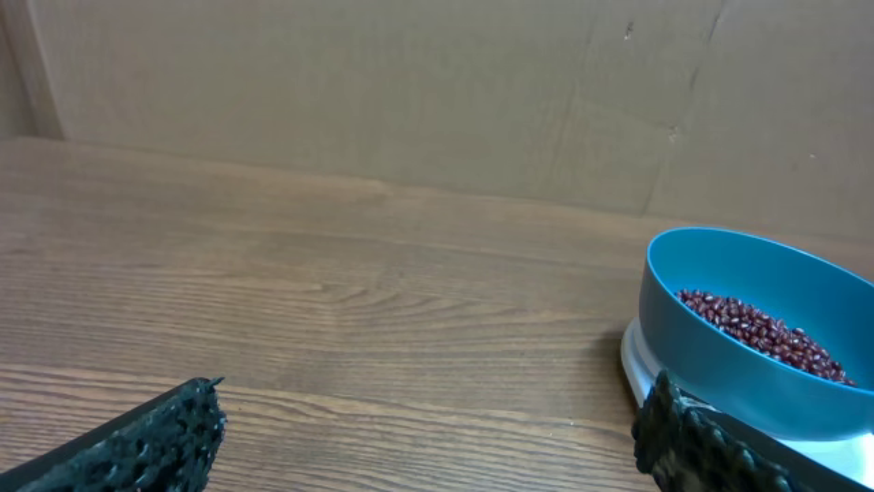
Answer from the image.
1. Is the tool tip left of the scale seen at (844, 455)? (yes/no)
Yes
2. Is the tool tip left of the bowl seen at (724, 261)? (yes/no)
Yes
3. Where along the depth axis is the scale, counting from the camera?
Approx. 0.279 meters
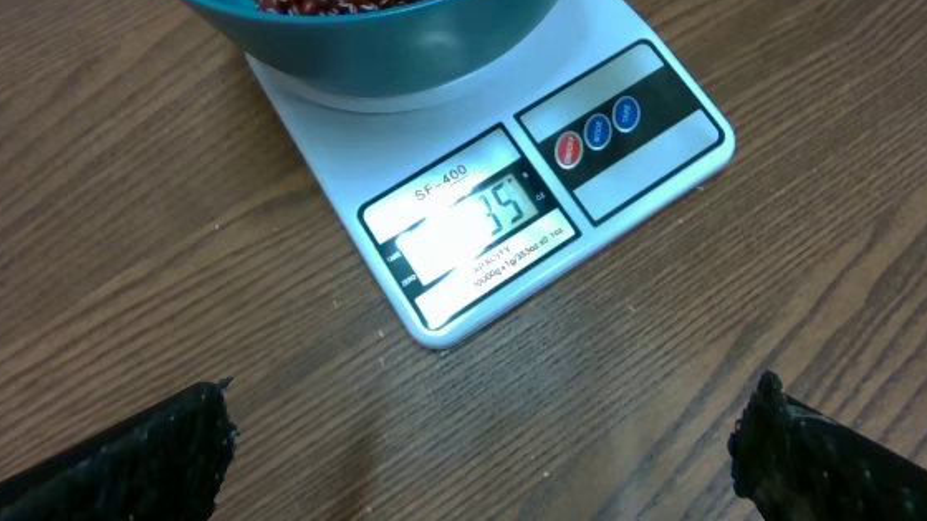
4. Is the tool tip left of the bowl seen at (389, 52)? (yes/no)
No
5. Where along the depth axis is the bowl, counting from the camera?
Approx. 0.151 meters
